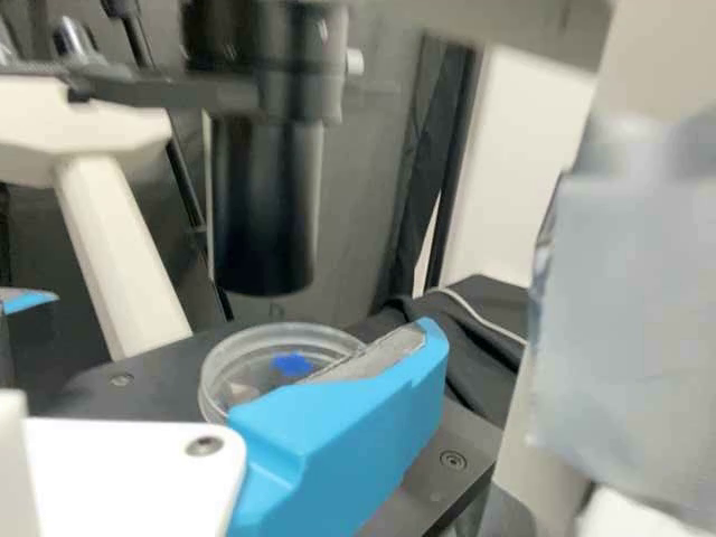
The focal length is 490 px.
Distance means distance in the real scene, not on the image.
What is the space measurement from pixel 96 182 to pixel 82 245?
4.5 cm

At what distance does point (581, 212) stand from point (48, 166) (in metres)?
0.360

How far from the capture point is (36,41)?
598 mm

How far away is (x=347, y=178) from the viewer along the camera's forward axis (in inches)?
37.66

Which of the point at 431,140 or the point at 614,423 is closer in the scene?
the point at 614,423

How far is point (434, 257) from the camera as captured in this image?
3.443 ft

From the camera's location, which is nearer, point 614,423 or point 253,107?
point 614,423

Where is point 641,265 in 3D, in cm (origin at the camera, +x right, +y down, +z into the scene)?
(4.3, 0.0, 7.6)

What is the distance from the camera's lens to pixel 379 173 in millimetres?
1006

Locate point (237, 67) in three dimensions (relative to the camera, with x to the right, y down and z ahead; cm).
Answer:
(-4.3, -6.9, 16.9)

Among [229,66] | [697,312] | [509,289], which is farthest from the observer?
[509,289]

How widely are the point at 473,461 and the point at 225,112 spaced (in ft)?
0.608

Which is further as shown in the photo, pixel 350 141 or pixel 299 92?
pixel 350 141

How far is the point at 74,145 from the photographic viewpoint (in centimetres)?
33.5

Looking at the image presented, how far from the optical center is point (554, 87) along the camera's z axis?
86.6 cm

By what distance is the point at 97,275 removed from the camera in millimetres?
320

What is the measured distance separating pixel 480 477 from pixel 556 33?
186mm

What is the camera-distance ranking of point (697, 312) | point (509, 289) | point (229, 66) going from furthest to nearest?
point (509, 289) > point (229, 66) > point (697, 312)

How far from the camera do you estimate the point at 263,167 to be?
185 millimetres

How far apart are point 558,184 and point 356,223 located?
0.933 m

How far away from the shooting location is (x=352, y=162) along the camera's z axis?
95.1 centimetres

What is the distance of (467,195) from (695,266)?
38.39 inches

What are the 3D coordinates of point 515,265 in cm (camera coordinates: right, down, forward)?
(30.5, -0.5, 97.5)
